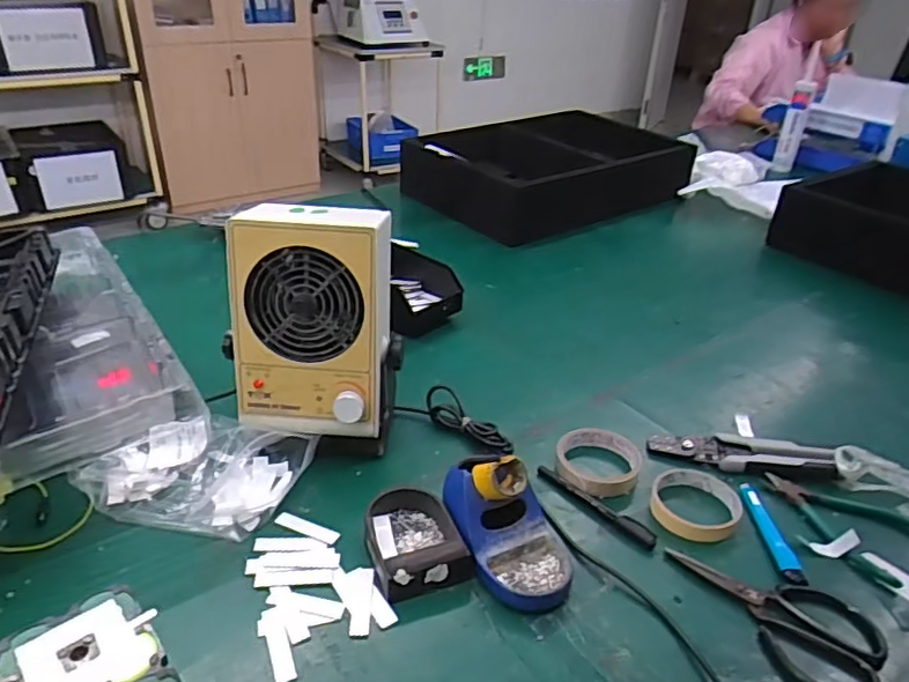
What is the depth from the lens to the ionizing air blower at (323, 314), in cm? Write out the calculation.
Edges: (312, 205), (312, 435)
Physical span across the line of sight ≈ 23.4 cm
Span in pixels = 435 − 205 = 230 px
Focal length ≈ 660 px
Depth = focal length × physical span ÷ span in pixels = 660 × 23.4 ÷ 230 = 67.1 cm
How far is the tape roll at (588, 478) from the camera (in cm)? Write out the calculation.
Edges: (556, 463), (642, 463)
Physical span across the line of sight ≈ 9.1 cm
Span in pixels = 642 − 556 = 86 px
Depth = focal length × physical span ÷ span in pixels = 660 × 9.1 ÷ 86 = 69.8 cm
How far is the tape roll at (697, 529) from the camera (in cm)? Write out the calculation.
Edges: (649, 507), (743, 507)
Physical span across the line of sight ≈ 9.4 cm
Span in pixels = 743 − 649 = 94 px
Depth = focal length × physical span ÷ span in pixels = 660 × 9.4 ÷ 94 = 66.0 cm
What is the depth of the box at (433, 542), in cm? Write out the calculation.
Edges: (400, 488), (432, 591)
Physical span across the line of sight ≈ 9.7 cm
Span in pixels = √((432 − 400)² + (591 − 488)²) = 108 px
Depth = focal length × physical span ÷ span in pixels = 660 × 9.7 ÷ 108 = 59.3 cm
